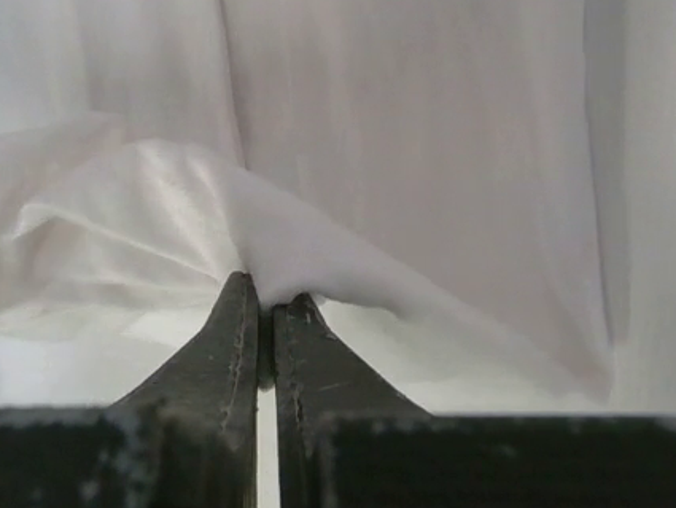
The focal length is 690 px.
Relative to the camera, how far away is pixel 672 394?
219mm

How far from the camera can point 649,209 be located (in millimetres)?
205

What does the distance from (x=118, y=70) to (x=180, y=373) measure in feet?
0.822

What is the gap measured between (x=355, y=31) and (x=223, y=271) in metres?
0.120

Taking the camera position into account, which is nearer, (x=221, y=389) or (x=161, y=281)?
(x=221, y=389)

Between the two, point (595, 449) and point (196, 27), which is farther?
point (196, 27)

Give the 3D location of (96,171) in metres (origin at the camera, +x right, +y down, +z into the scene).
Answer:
(-0.063, -0.021, 0.171)

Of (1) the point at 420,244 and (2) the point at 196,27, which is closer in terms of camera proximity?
(1) the point at 420,244

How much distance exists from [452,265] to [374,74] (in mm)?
72

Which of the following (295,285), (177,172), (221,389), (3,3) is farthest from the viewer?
(3,3)

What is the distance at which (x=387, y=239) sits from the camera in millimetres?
255

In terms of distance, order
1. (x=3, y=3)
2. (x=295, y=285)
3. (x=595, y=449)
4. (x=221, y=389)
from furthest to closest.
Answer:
(x=3, y=3) → (x=295, y=285) → (x=221, y=389) → (x=595, y=449)

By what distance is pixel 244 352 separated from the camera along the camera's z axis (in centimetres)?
9.8

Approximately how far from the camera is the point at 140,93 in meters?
0.301

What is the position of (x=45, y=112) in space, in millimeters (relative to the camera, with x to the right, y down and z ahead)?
(-156, -75, 346)

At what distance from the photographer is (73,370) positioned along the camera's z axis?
1.361ft

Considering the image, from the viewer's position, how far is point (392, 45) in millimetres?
228

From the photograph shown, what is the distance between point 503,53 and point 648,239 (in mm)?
69

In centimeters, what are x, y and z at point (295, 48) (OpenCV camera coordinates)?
(-1.6, -7.6, 24.9)

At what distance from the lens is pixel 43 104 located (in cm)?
34.5

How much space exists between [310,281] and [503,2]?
4.72 inches

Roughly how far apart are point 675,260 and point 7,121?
337 mm

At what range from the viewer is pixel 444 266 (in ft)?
0.809
